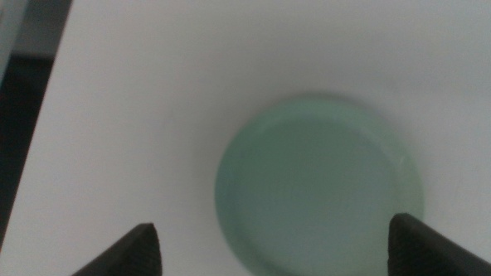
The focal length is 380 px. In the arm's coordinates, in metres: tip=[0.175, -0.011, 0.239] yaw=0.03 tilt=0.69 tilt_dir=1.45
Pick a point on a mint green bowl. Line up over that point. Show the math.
Mint green bowl: at (319, 195)
Spot straight below the gripper: (243, 263)
Error right in the picture ≈ 0.072 m
Error up in the picture ≈ 0.059 m
Picture right, in the arm's axes = (cos(yaw), sin(yaw)) = (cos(0.03), sin(0.03)) = (1.000, 0.030)
Picture up, in the arm's axes = (-sin(yaw), cos(yaw)) = (-0.030, 1.000)
Move = error right × picture right + error up × picture up = 0.072 × (1.000, 0.030) + 0.059 × (-0.030, 1.000) = (0.070, 0.061) m
Target = tip + move = (0.175, -0.011) + (0.070, 0.061) = (0.245, 0.050) m
Length of the move = √(0.070² + 0.061²) = 0.093 m
Lined up before the move (within 0.02 m)? 0.093 ≥ 0.02, so no
